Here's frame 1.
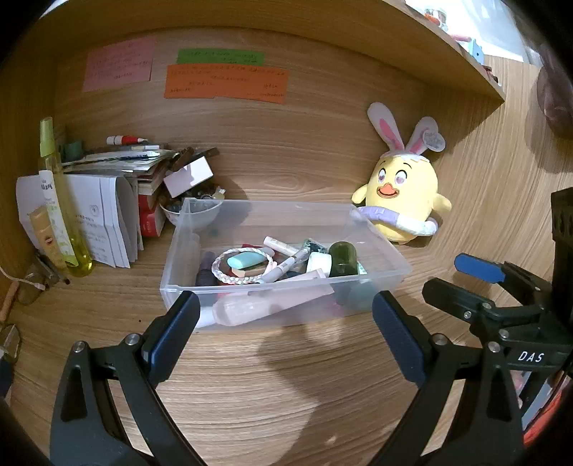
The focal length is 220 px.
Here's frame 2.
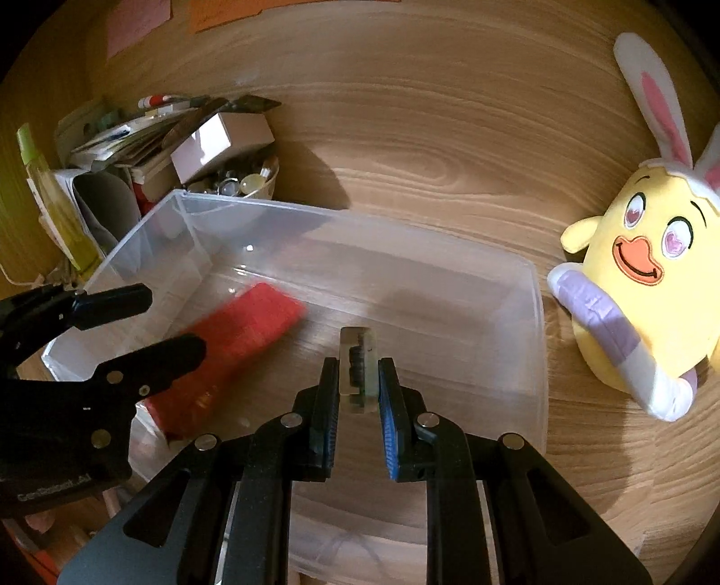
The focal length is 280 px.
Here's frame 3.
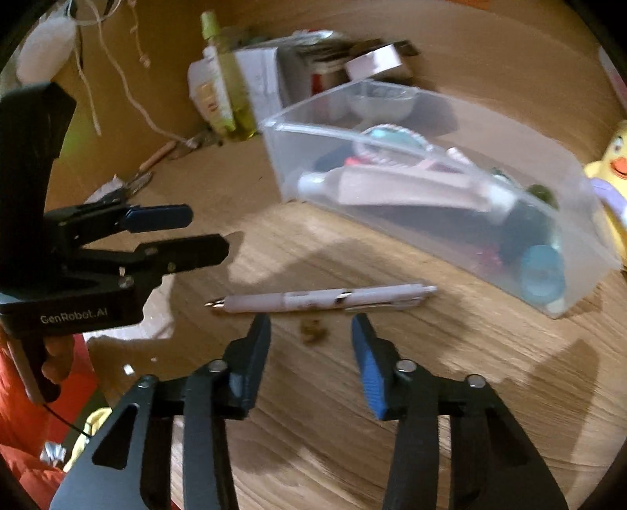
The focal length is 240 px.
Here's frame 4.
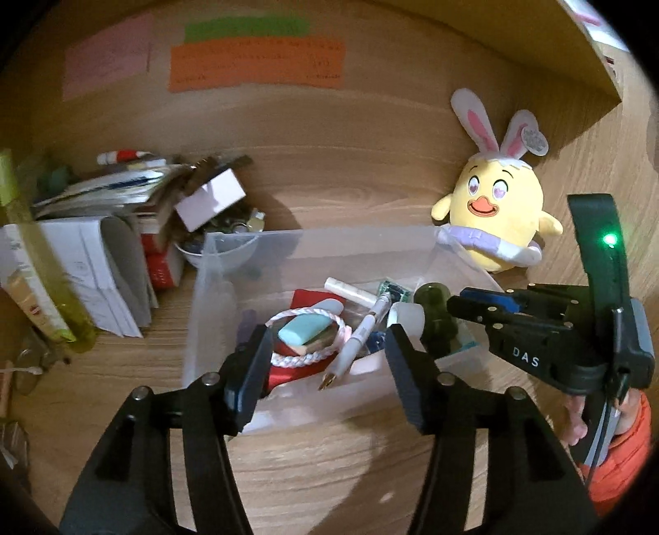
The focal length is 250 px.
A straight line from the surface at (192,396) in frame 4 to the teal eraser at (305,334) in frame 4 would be 11 cm long.
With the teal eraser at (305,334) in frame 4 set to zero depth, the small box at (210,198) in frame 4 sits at 6 cm.
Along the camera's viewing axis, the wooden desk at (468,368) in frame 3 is 10 cm out.
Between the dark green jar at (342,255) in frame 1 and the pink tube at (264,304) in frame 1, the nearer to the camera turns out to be the pink tube.
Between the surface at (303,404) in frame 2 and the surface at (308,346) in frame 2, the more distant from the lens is the surface at (308,346) in frame 2.
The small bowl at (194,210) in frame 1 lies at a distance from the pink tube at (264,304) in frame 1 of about 17 cm.
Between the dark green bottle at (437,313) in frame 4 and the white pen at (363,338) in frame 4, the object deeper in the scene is the dark green bottle.
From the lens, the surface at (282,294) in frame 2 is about 20 cm away.
